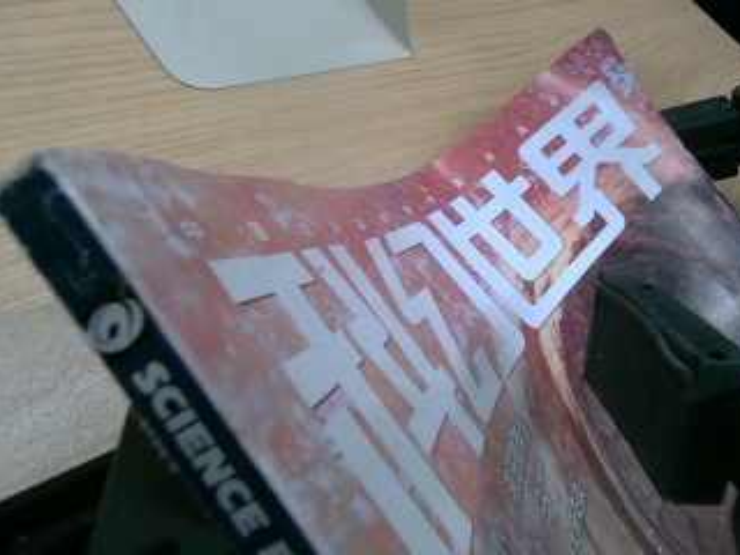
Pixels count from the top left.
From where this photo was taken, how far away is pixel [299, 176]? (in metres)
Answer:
0.13
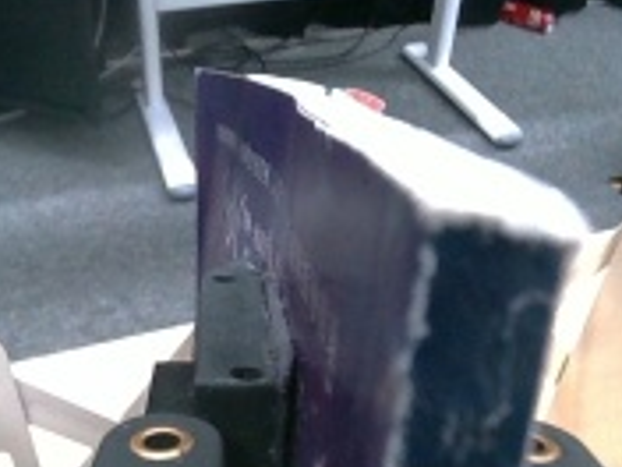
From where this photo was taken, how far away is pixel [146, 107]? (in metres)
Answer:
1.70
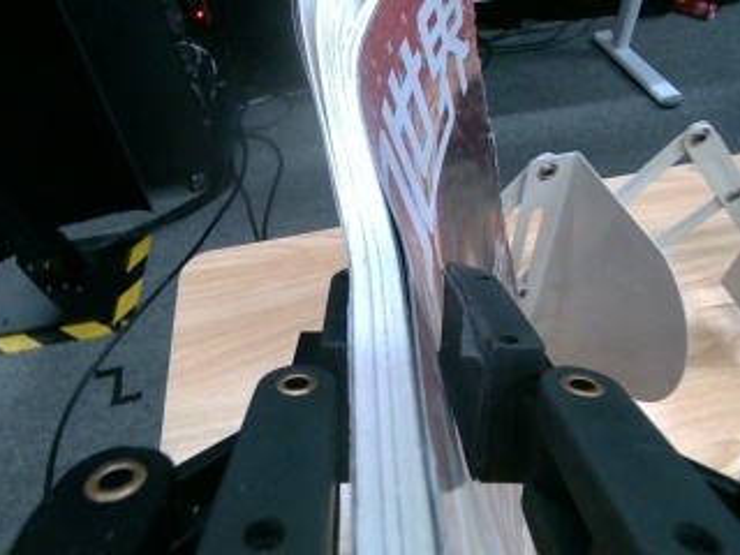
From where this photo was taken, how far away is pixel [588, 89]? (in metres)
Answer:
1.65
